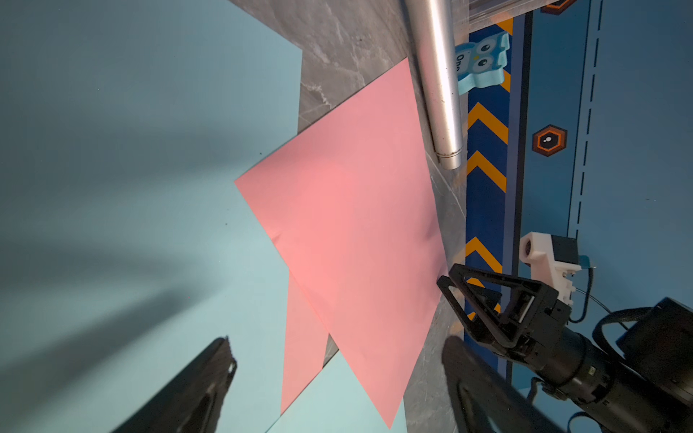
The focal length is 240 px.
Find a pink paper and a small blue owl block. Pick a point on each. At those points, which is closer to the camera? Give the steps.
Pink paper: pixel (306, 332), depth ≈ 16.2 cm
Small blue owl block: pixel (480, 59), depth ≈ 25.5 cm
Compare the depths: 16.2 < 25.5
Closer: pink paper
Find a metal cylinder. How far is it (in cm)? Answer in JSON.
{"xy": [436, 68], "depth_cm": 23.5}
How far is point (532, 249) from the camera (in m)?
0.294
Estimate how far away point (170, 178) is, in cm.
9.9
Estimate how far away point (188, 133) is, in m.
0.103
